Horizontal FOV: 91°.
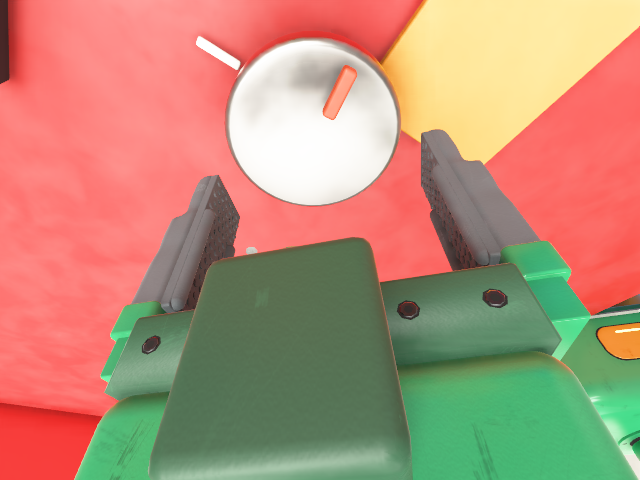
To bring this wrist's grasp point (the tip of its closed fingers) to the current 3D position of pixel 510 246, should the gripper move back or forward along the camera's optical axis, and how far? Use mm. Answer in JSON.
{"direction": "back", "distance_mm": 71}

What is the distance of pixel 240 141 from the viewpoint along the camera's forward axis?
0.646 feet

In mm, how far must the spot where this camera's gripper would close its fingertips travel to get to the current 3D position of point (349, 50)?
70

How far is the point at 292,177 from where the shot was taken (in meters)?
0.22

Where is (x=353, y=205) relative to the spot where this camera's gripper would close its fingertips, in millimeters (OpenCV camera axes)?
(30, -2, 136)

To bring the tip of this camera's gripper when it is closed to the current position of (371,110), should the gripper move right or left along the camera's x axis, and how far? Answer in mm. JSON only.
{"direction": "right", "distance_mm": 29}

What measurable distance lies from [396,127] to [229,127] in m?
0.10

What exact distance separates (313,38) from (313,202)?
103mm

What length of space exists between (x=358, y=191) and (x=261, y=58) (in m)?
0.10

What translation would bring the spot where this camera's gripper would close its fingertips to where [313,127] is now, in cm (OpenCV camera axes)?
(-0.5, -3.8, 3.7)

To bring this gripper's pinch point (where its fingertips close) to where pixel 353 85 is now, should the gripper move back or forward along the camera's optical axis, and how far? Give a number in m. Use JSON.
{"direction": "forward", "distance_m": 0.020}

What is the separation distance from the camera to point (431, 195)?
0.14 metres

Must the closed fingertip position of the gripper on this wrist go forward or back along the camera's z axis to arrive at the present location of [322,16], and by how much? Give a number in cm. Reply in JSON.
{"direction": "forward", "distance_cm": 3.5}

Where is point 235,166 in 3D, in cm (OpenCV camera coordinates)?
(-6.9, -6.0, 26.0)

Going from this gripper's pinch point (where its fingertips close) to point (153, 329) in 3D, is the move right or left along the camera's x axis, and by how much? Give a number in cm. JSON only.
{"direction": "left", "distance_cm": 4.3}

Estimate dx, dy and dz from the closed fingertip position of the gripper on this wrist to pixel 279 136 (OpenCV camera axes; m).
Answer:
(-0.026, -0.034, 0.040)

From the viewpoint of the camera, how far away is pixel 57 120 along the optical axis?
0.752ft

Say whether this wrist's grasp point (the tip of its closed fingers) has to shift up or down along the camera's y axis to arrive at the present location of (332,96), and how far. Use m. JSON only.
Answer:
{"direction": "up", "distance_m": 0.047}

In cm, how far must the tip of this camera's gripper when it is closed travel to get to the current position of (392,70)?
10.5

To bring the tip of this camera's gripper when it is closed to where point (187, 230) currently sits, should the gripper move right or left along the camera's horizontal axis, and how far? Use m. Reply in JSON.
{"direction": "left", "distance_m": 0.052}
